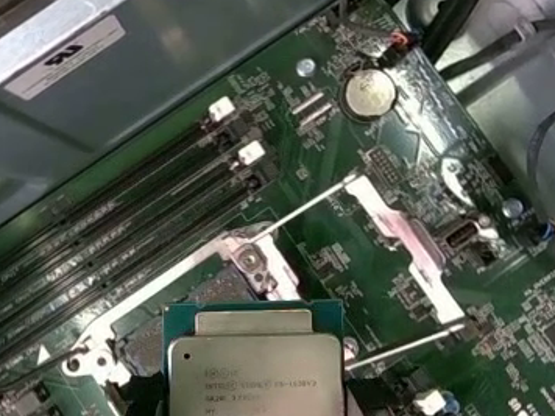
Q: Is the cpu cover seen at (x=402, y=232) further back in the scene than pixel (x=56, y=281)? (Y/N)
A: N
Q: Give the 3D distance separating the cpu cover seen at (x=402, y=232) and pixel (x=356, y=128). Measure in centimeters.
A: Just about 6.6 cm.
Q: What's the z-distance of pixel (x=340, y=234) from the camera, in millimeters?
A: Around 255 mm.
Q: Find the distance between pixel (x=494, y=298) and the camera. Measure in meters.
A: It's roughly 0.259 m from the lens.
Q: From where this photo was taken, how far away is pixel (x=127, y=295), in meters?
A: Its depth is about 0.247 m.
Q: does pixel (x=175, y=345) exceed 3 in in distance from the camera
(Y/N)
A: Y
